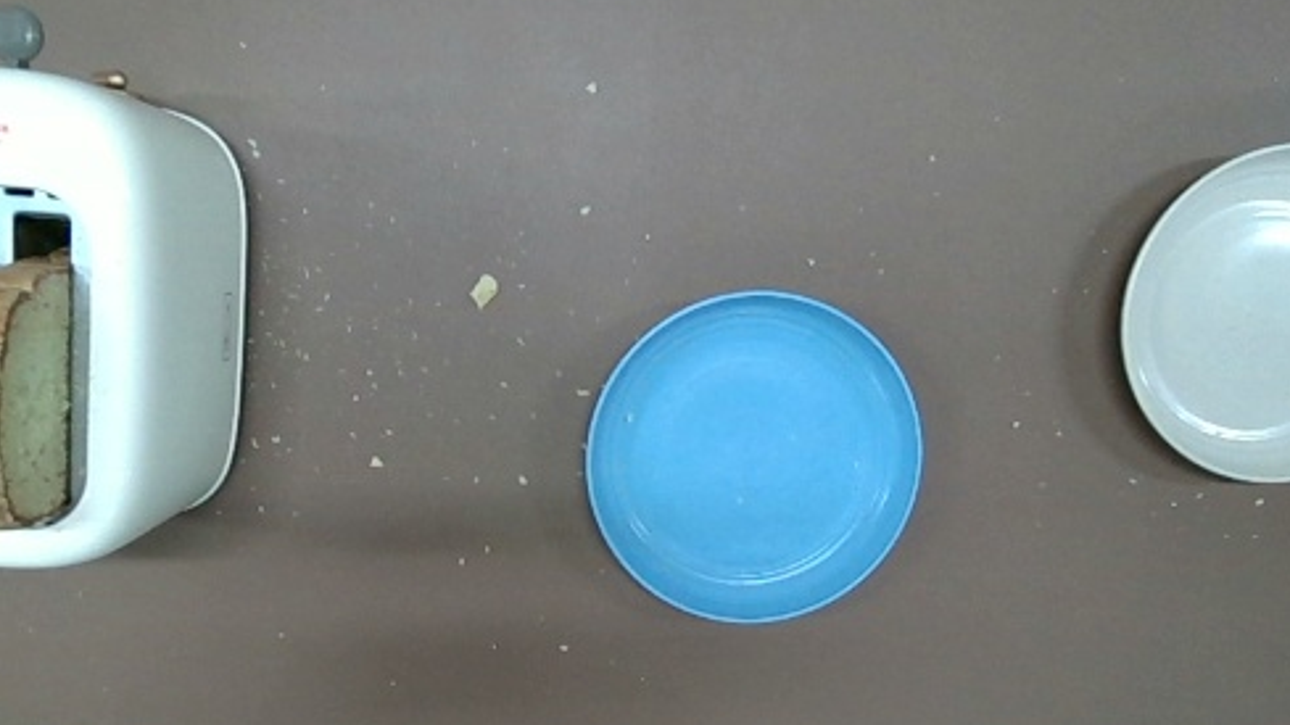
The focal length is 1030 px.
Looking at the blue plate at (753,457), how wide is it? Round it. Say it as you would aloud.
Twenty centimetres
